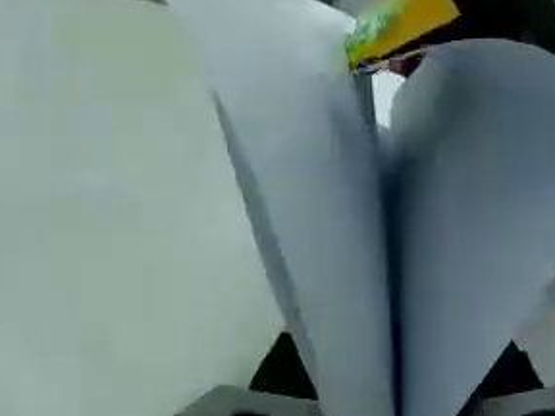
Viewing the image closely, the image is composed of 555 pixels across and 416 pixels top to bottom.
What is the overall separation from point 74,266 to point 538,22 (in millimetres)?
233

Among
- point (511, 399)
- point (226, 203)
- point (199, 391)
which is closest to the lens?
point (511, 399)

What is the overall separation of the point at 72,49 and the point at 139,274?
0.623 ft

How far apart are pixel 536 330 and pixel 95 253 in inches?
10.31

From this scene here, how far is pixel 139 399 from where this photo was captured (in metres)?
0.112

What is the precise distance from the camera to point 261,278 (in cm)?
18.3

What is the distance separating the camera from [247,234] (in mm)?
203

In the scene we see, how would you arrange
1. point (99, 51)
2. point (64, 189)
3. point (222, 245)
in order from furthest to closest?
point (99, 51)
point (222, 245)
point (64, 189)

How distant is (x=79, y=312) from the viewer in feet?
0.410

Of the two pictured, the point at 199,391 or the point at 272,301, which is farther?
the point at 272,301

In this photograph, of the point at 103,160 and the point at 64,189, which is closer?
the point at 64,189

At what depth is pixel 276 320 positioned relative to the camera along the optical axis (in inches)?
6.54

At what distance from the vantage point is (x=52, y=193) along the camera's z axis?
157 mm

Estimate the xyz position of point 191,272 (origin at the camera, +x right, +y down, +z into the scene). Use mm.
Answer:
(-36, 28, 167)

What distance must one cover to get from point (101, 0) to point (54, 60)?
161 millimetres

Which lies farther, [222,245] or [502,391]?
[222,245]

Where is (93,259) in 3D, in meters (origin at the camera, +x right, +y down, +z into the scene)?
(-0.071, 0.023, 0.145)

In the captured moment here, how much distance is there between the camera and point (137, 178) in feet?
0.637

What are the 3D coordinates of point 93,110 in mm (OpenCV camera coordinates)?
(-109, -48, 216)

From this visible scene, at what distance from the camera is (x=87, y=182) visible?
17.3cm

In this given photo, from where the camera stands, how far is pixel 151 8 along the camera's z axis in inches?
15.88

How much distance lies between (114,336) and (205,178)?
11.6 centimetres

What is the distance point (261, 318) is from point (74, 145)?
0.394 feet
